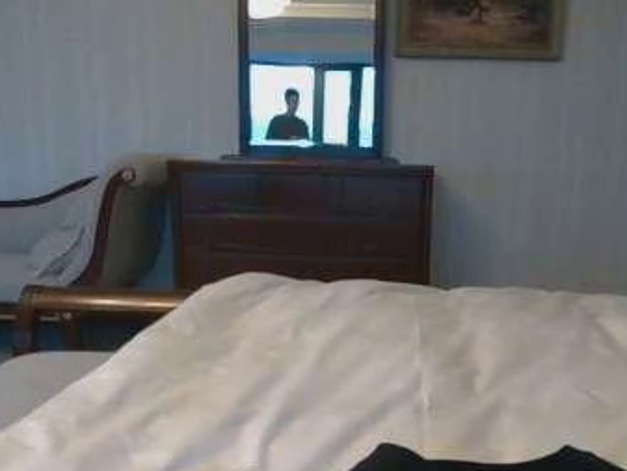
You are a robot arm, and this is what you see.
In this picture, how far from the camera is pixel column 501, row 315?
1.38 m
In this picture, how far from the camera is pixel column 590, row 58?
3.49 m
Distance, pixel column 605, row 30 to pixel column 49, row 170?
2.78 m
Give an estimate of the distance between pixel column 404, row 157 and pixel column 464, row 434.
2.91 m
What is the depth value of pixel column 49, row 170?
3.82 m
